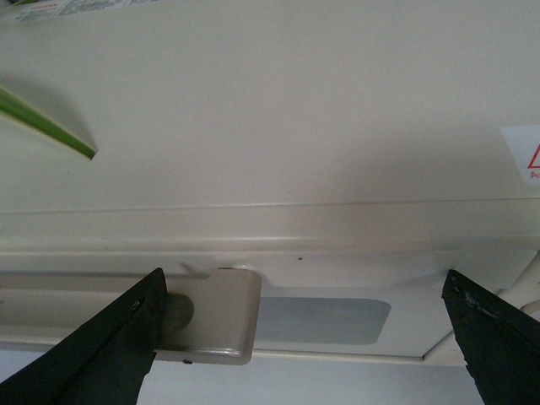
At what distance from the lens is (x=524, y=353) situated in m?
0.07

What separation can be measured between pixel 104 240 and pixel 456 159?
109 millimetres

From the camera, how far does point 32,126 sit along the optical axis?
108 millimetres

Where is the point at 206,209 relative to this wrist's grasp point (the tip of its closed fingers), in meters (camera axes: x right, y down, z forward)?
(-0.027, -0.022, 0.002)

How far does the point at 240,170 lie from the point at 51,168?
7.3 cm

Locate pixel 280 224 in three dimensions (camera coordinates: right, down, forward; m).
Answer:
(0.003, 0.005, 0.096)

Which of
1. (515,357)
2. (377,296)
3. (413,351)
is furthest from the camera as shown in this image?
(413,351)

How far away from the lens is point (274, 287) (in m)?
0.12

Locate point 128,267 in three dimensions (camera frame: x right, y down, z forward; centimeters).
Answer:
(-4.6, 2.0, 10.8)

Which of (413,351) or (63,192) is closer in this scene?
(63,192)

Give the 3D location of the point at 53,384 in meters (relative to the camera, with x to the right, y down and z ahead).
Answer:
(-0.039, 0.032, 0.060)

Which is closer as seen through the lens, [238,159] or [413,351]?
[238,159]

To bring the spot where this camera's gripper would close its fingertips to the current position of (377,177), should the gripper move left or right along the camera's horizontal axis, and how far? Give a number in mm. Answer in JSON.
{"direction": "right", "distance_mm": 24}

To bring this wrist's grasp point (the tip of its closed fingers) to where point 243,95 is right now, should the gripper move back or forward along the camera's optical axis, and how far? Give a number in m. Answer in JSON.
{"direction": "forward", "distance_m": 0.029}

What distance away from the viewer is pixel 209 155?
11.4 centimetres

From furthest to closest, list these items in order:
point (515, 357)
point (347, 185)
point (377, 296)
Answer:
point (377, 296), point (347, 185), point (515, 357)

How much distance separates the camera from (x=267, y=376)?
0.859 ft

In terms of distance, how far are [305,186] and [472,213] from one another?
0.05 meters

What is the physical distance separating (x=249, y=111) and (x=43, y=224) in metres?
0.08

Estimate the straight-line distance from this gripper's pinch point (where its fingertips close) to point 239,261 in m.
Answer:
0.02

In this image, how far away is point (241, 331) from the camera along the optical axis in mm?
92

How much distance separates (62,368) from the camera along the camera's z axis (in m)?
0.06

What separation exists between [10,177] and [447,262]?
6.05 inches

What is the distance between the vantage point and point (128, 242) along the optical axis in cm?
10.1

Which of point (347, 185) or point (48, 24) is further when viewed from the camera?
point (48, 24)

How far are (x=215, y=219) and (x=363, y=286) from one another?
55 mm

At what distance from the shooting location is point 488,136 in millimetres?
101
